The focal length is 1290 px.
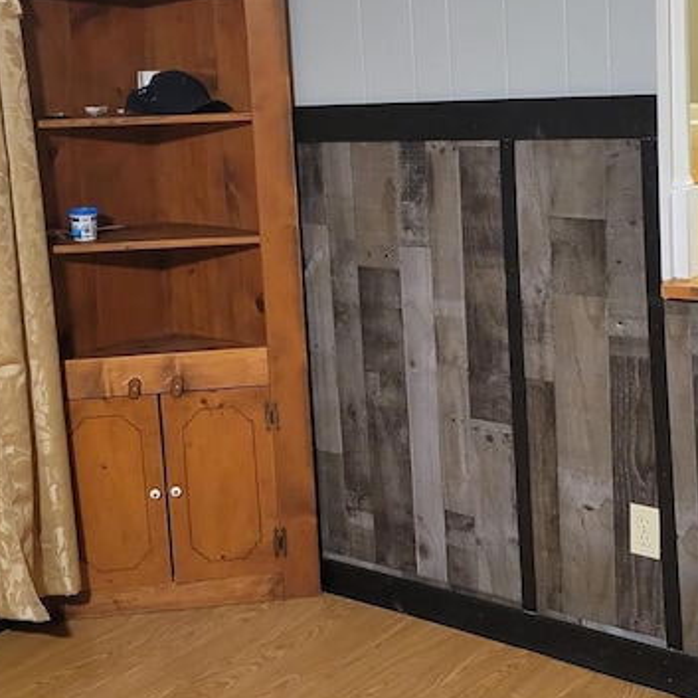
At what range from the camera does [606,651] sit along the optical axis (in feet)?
9.56

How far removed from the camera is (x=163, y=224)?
3.57 metres

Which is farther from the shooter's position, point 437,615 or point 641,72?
point 437,615

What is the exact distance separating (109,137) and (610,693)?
1.92 m

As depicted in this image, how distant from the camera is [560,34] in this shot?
271cm

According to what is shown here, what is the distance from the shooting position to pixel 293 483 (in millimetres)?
3406

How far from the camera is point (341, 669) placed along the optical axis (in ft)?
9.95

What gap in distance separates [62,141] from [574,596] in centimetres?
176

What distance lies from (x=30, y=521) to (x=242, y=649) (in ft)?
1.93

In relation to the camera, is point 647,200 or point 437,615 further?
point 437,615

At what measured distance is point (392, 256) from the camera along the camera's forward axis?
10.3 ft

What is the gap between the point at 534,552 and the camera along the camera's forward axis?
9.89 feet

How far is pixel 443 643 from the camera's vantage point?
3132 mm

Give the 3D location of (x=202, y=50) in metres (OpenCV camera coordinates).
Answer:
(-0.39, -0.79, 3.42)

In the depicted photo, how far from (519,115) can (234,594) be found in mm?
1456

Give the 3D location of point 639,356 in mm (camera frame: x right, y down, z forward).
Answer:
(617, 17, 2715)

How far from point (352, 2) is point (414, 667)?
1.57 metres

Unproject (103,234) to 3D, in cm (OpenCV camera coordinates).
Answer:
(-64, -30, 341)

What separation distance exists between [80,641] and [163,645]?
0.22 metres

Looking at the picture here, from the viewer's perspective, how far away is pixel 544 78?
276 centimetres

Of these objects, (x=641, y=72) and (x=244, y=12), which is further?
(x=244, y=12)
